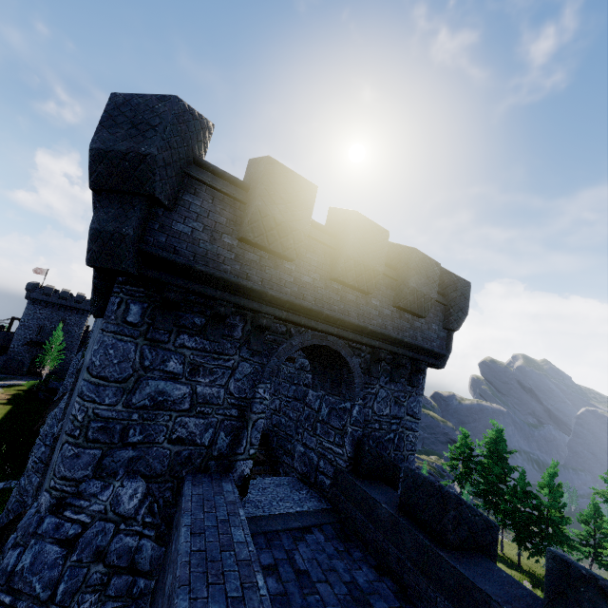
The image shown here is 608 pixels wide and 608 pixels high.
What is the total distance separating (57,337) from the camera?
5422 centimetres

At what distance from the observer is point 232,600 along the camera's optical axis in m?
3.21

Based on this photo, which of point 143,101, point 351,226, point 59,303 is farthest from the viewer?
point 59,303

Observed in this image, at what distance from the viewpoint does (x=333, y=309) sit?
7762 millimetres

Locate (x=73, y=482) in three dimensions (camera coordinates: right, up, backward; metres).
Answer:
(-3.84, -2.97, -5.07)

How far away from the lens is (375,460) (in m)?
8.01

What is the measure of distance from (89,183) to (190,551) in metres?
5.93

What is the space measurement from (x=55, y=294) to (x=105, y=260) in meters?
71.1

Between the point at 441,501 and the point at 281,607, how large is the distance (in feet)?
10.3

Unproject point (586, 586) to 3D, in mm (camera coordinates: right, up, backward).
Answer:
(3256, -3256, -3502)

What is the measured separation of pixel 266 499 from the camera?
25.5ft

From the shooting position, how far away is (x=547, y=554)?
3.91m

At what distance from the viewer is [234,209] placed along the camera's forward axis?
20.8 ft

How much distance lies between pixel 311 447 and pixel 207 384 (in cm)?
478

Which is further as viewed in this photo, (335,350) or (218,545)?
(335,350)

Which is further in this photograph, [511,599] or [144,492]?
[144,492]

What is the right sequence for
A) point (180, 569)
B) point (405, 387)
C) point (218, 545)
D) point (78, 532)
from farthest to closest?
point (405, 387)
point (78, 532)
point (218, 545)
point (180, 569)

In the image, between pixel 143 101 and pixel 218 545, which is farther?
pixel 143 101

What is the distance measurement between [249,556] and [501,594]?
3.60 metres

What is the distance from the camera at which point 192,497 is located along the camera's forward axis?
5148 millimetres

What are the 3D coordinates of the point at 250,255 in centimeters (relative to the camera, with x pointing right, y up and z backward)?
(-115, 105, -650)

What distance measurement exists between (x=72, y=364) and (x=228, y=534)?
31.2 meters

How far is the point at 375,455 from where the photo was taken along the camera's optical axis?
8023 mm
